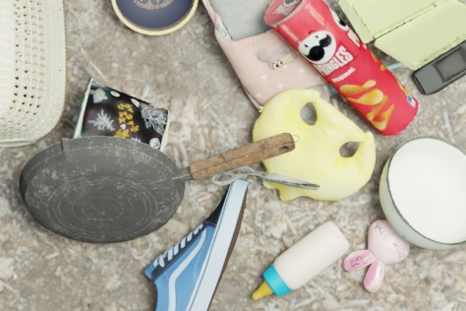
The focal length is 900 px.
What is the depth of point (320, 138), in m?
1.147
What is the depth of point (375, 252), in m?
1.177
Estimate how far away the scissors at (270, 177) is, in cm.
117.1
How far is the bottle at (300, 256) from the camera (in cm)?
119.1
